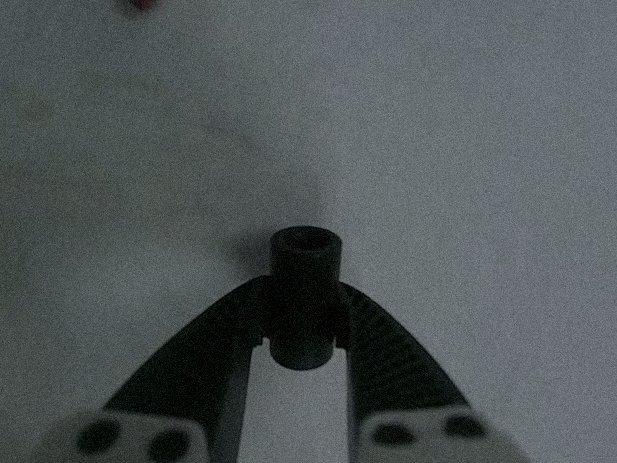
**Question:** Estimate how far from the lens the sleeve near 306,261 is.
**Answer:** 0.113 metres

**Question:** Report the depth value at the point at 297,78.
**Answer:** 0.122 metres

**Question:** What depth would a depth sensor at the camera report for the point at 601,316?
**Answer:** 0.142 metres

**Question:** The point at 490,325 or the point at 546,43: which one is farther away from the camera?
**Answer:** The point at 490,325

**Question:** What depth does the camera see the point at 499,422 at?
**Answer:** 0.154 metres

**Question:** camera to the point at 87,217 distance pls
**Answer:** 0.133 metres

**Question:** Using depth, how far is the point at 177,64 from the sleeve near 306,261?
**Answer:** 0.065 metres

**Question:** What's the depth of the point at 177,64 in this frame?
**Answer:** 0.121 metres

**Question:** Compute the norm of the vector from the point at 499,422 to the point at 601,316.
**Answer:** 0.050 metres

